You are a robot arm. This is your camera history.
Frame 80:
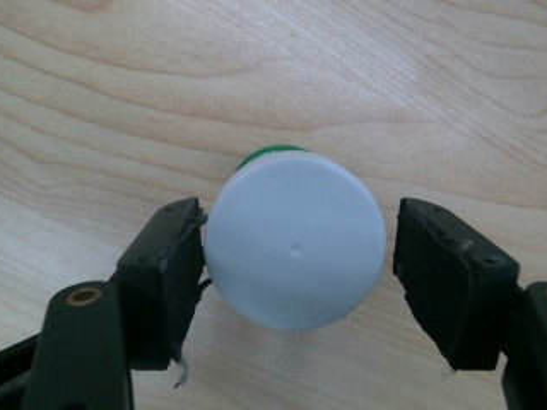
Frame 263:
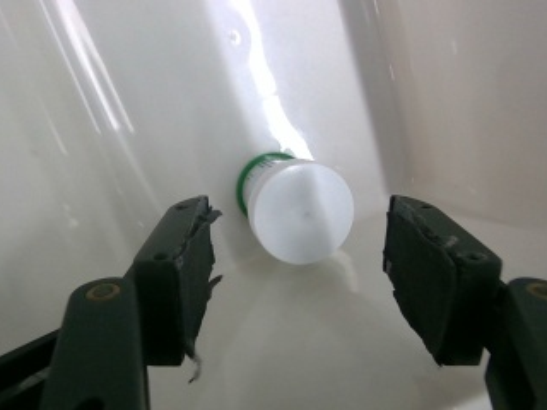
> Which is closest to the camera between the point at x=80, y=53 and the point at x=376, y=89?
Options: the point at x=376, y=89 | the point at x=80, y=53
the point at x=80, y=53
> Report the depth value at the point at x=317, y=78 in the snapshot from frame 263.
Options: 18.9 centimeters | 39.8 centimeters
18.9 centimeters
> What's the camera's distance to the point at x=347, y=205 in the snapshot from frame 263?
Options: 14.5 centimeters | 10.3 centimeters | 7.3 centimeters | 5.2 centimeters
14.5 centimeters
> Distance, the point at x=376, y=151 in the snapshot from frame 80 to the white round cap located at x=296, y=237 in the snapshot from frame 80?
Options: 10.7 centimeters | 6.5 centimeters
6.5 centimeters
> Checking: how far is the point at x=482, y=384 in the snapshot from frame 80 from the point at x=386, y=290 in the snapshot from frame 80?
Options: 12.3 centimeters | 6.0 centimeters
6.0 centimeters
